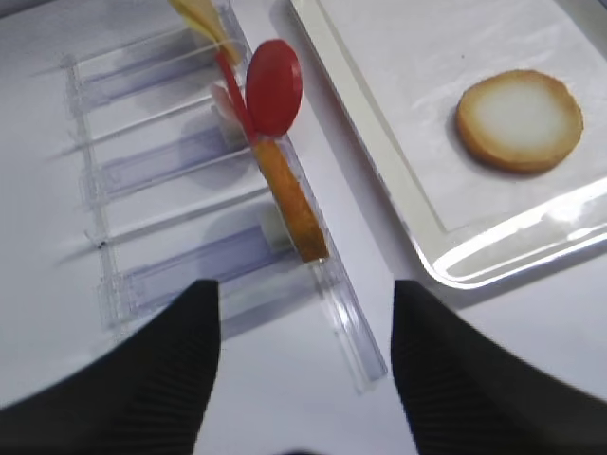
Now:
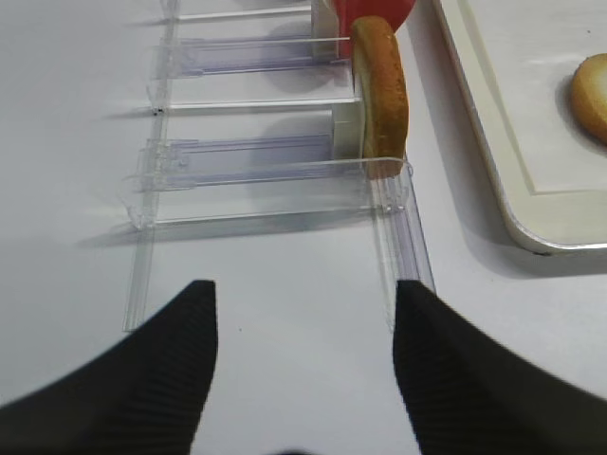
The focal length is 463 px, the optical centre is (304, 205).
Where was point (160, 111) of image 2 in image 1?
[103, 243]
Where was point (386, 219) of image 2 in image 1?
[331, 290]
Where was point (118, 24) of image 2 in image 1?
[35, 160]
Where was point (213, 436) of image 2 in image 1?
out of view
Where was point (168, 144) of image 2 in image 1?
[121, 275]
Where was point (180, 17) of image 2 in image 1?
[93, 138]
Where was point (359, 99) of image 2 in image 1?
[277, 209]
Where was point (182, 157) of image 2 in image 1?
[137, 285]
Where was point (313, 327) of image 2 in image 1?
[294, 414]
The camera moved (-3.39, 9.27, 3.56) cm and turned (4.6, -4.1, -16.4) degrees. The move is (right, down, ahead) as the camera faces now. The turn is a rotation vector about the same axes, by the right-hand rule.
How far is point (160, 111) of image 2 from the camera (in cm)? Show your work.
Match in image 1: (103, 243)
Lens distortion: small
With the camera's turn undone = (103, 243) rotated by (-4.6, 4.1, 16.4) degrees = (132, 226)
Shift in y = 226 − 111 = 115 px
Pixels from centre = 226 − 205 = 21 px
Depth = (focal length × move down − pixels from centre × move ahead) ÷ shift = (463 × 9.27 − 21 × 3.56) ÷ 115 = (4292.01 − 74.76) ÷ 115 = 4217.25 ÷ 115 = 36.7 cm
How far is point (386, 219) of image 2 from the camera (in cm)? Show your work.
Match in image 1: (331, 290)
Lens distortion: small
With the camera's turn undone = (331, 290) rotated by (-4.6, 4.1, 16.4) degrees = (334, 338)
Shift in y = 338 − 219 = 119 px
Pixels from centre = 338 − 205 = 133 px
Depth = (focal length × move down − pixels from centre × move ahead) ÷ shift = (463 × 9.27 − 133 × 3.56) ÷ 119 = (4292.01 − 473.48) ÷ 119 = 3818.53 ÷ 119 = 32.1 cm
